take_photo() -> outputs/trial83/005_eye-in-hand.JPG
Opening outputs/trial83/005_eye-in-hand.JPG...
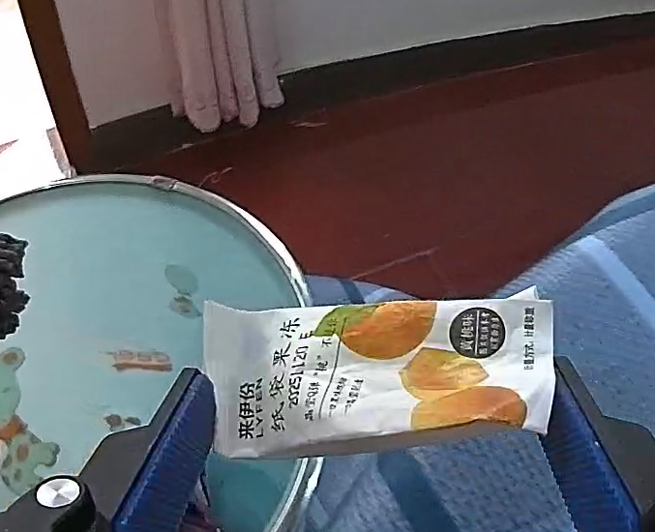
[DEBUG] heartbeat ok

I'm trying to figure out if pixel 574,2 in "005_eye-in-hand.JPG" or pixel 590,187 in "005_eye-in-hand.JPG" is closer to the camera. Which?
Pixel 590,187 in "005_eye-in-hand.JPG"
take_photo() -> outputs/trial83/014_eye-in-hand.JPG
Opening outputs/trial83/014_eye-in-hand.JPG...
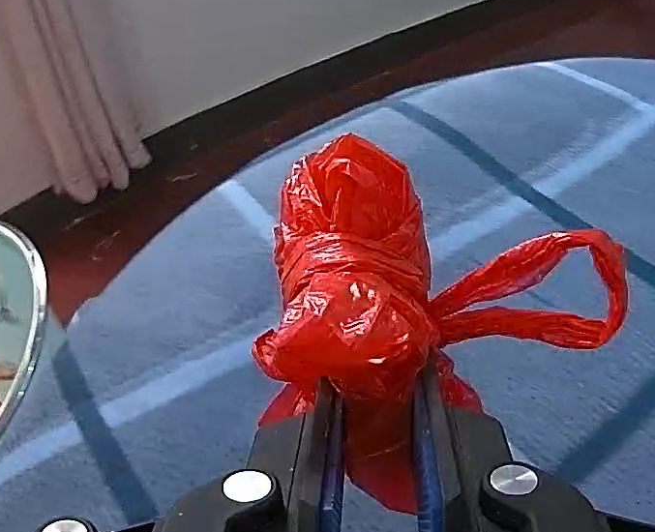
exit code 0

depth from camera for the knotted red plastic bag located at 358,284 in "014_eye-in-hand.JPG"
Roughly 0.11 m
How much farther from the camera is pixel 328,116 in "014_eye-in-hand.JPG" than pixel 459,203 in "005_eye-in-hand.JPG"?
0.35 m
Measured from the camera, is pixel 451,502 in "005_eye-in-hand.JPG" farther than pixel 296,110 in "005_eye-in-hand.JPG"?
Nope
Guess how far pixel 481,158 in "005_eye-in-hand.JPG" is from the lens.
Roughly 1.25 m
